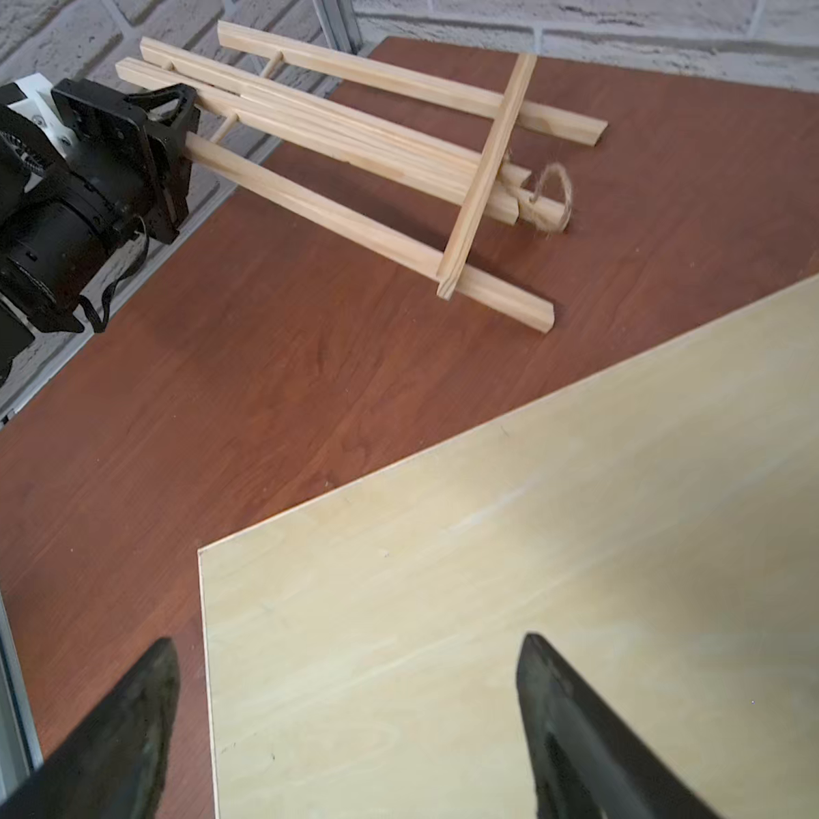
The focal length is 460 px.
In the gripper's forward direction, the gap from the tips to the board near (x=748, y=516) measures 0.12 meters.
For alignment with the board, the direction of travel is right.
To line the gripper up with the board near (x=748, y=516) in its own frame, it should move 0.20 meters right and 0.07 meters down.
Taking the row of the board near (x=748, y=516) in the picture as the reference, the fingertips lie below it.
